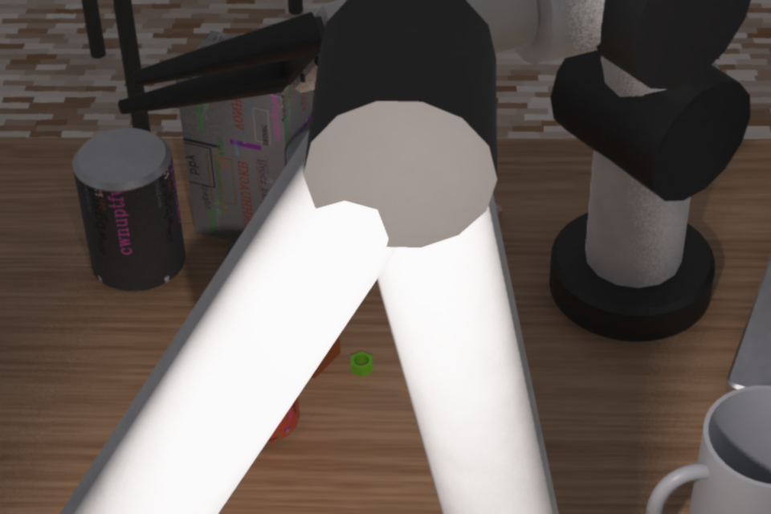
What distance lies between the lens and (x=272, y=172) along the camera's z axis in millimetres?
1241

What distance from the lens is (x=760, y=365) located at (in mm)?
1179

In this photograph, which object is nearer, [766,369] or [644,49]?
[644,49]

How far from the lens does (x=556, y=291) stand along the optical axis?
4.051 feet

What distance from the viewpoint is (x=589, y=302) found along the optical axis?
1.20 metres

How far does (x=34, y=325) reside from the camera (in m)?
1.24

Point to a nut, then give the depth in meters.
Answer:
[361,359], 1.203 meters

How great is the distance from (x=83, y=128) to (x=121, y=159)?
5.408 ft

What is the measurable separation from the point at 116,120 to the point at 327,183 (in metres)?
2.29

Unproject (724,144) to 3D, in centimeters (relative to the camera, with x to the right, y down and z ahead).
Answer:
(23.5, -7.8, 113.0)

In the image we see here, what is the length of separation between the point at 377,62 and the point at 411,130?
0.098ft

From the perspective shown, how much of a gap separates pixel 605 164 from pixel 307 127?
24.2 centimetres

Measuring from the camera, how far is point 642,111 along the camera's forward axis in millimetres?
1090

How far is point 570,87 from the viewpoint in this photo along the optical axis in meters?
1.13

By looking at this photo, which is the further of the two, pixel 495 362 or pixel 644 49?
pixel 644 49

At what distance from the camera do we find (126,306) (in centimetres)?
125.5

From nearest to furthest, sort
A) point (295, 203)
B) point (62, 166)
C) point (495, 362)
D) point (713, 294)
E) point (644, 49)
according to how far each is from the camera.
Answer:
1. point (295, 203)
2. point (495, 362)
3. point (644, 49)
4. point (713, 294)
5. point (62, 166)

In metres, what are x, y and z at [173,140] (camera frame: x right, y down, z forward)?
(-0.183, -0.101, 1.408)
